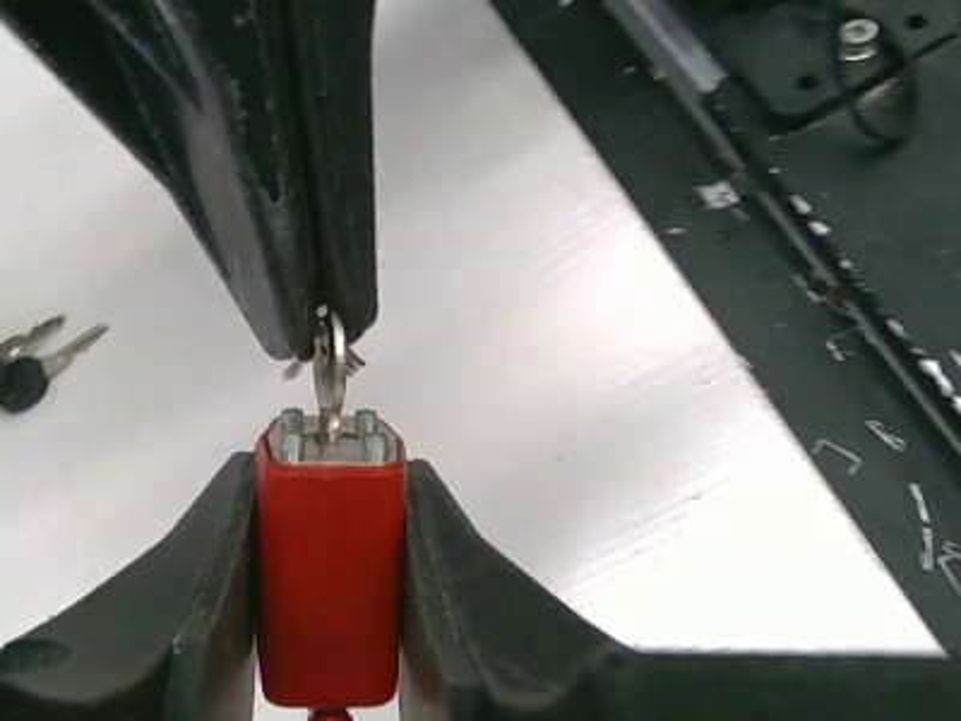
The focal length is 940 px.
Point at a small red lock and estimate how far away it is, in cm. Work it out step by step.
Location: (327, 496)
Endpoints: (331, 441), (331, 707)
Apparent span = 707 - 441 = 266 px
Real span ~ 3.2 cm
Depth = focal length * real span / apparent span = 940 * 3.2 / 266 = 11.3 cm
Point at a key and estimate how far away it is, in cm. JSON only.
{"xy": [27, 376], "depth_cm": 38.3}
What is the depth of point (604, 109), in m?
0.367
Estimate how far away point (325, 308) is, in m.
0.120
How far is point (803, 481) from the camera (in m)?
0.286
